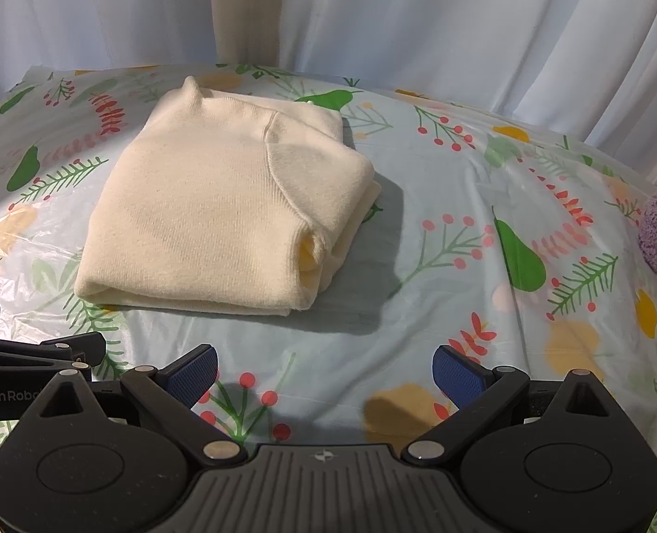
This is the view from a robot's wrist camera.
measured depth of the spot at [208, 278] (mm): 213
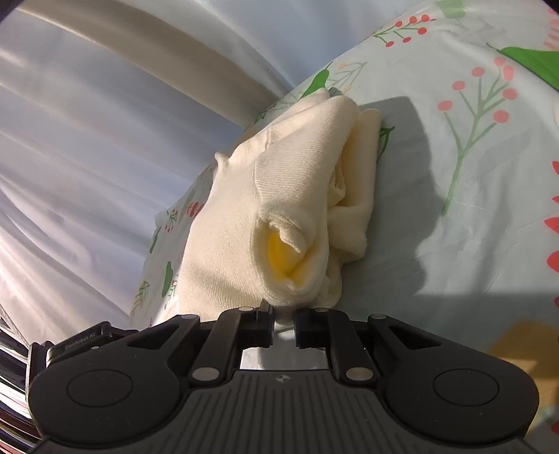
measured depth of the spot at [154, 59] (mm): 337
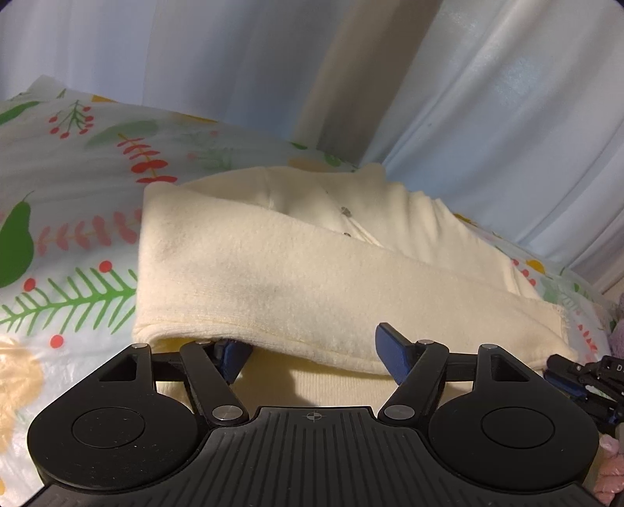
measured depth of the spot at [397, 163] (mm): 377
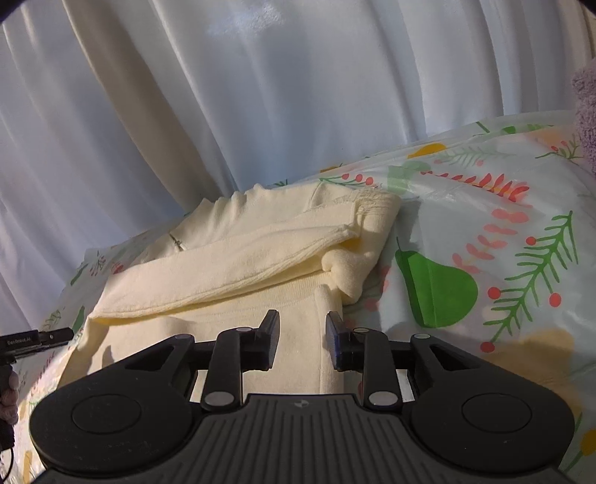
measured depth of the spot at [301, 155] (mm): 465
